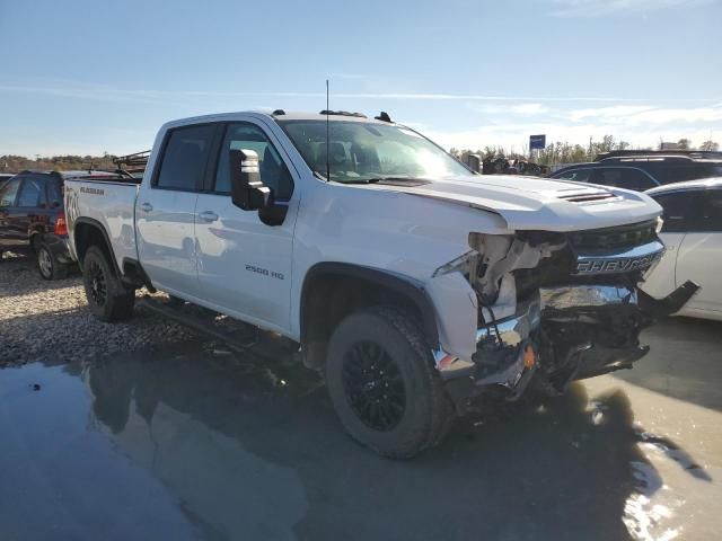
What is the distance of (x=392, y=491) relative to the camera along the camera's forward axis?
127 inches

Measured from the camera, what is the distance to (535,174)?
1421 cm

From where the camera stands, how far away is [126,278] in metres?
5.99

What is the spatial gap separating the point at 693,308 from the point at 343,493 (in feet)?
13.1

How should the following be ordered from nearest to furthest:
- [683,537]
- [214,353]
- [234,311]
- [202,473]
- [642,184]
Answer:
[683,537], [202,473], [234,311], [214,353], [642,184]

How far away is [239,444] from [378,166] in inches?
84.2

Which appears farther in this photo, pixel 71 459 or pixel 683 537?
pixel 71 459

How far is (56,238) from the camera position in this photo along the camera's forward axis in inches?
356

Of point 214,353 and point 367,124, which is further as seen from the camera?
point 214,353

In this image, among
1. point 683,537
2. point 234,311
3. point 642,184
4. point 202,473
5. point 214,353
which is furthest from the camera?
point 642,184

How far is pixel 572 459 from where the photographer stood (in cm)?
351

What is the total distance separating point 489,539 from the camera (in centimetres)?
280

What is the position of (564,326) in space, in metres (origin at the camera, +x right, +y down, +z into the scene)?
(1.20, 0.33, 3.46)

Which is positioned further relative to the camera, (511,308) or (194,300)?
(194,300)

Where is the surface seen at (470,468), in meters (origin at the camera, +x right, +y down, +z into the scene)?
(0.64, 1.16, 3.44)

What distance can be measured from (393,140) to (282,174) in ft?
3.66

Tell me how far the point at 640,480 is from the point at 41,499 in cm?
329

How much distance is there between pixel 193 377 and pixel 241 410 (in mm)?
928

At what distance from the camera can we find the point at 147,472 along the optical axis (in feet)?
11.3

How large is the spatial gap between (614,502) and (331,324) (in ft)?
6.33

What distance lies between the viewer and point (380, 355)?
3.45 metres

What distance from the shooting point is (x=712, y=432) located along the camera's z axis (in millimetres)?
3807

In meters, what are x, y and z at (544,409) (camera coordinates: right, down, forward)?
(1.31, 1.00, 4.20)
